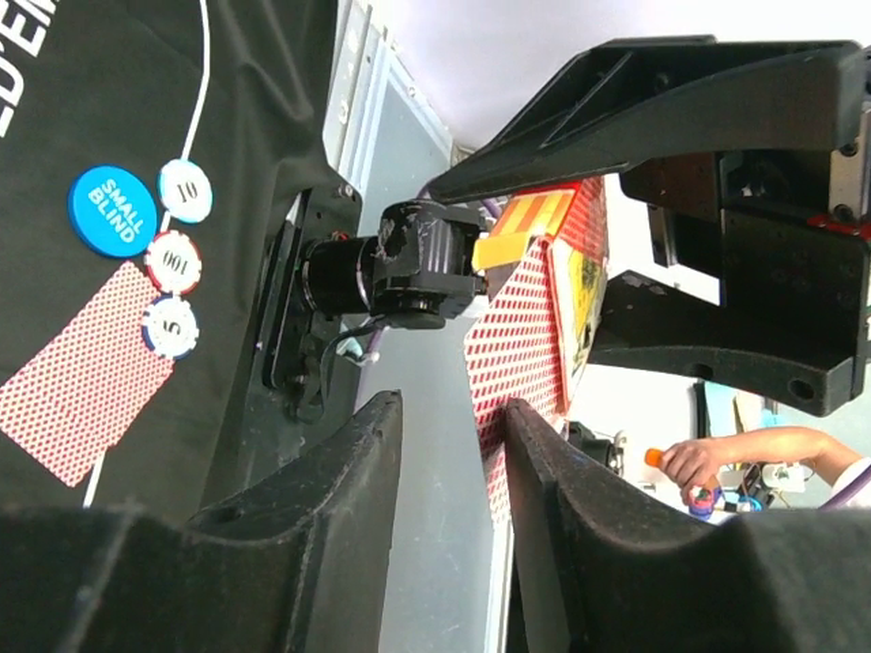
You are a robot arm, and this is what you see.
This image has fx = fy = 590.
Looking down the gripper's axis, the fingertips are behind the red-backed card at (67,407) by 3 inches.
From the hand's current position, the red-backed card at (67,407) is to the left.
